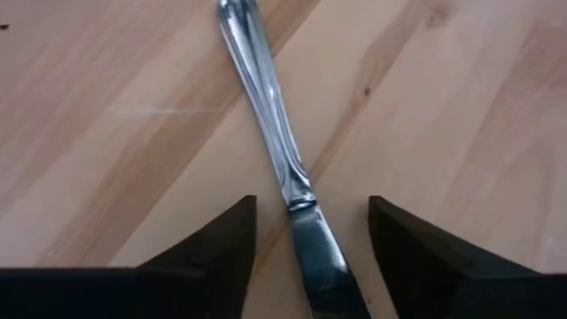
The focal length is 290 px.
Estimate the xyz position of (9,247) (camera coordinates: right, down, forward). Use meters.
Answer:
(-0.079, 0.024, 0.081)

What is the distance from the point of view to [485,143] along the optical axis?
0.09 metres

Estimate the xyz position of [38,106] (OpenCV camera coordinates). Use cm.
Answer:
(-7.9, -1.8, 9.1)

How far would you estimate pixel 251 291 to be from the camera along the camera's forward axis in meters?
0.08

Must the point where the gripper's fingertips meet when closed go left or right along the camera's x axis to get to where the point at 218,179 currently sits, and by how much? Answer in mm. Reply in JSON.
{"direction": "left", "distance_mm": 30}

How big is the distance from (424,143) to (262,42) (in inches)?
2.32

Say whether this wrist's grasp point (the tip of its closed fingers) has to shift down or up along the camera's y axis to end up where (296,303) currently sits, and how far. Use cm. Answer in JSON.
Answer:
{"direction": "down", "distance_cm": 2.0}

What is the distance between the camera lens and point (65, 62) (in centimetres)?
9.5

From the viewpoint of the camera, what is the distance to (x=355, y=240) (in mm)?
78

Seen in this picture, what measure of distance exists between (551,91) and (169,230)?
0.13 metres

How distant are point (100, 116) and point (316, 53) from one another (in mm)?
72

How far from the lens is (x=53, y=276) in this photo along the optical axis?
0.094ft

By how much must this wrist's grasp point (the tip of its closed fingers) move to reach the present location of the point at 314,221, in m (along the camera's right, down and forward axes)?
(-0.003, -0.002, -0.032)

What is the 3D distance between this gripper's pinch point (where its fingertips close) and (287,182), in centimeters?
3.2

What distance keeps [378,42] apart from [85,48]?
0.323 ft

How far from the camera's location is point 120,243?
0.08 m

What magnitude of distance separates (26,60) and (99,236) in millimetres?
66

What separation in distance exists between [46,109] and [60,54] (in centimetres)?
2.0

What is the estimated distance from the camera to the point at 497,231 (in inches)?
3.14

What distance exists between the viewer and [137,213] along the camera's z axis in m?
0.08

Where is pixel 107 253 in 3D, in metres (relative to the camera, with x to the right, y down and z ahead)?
(-0.050, 0.026, 0.080)

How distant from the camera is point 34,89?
3.66 inches
